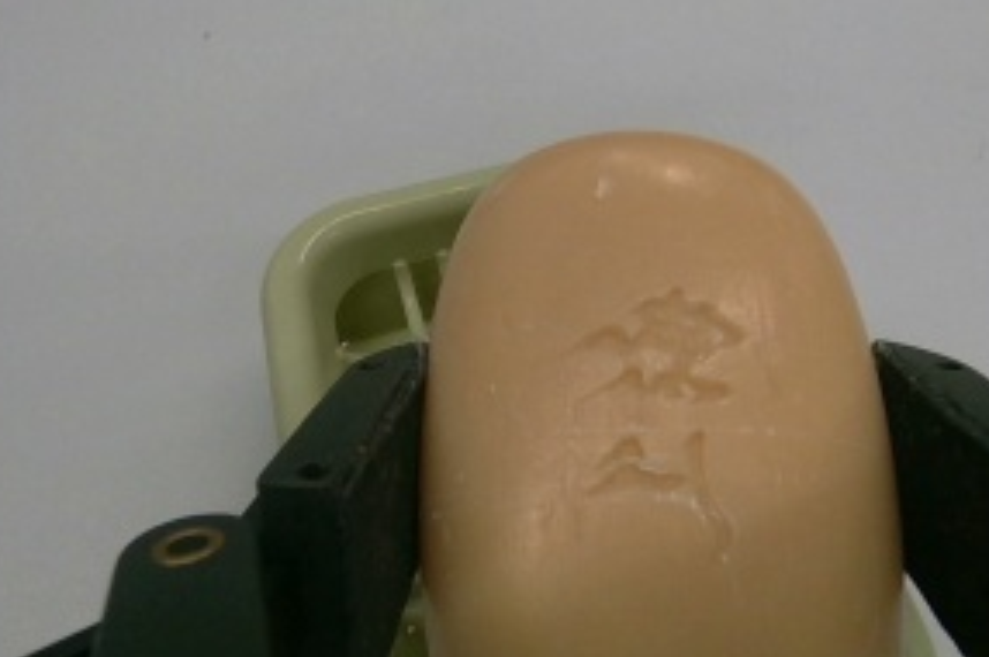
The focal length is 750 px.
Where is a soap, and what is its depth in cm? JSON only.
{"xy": [665, 541], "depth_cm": 7.2}
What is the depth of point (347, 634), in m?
0.069
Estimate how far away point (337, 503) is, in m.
0.066
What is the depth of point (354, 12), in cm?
21.8
